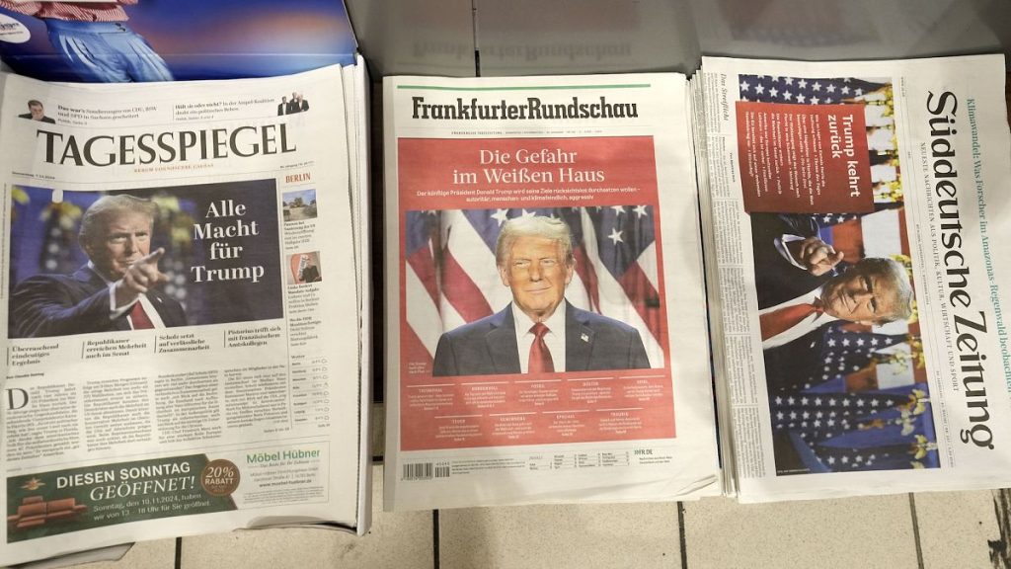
how wide would u say the frankfurter rundschau newspaper located at (x=545, y=292) is
I need it in inches.
Answer:
About 11.2 inches.
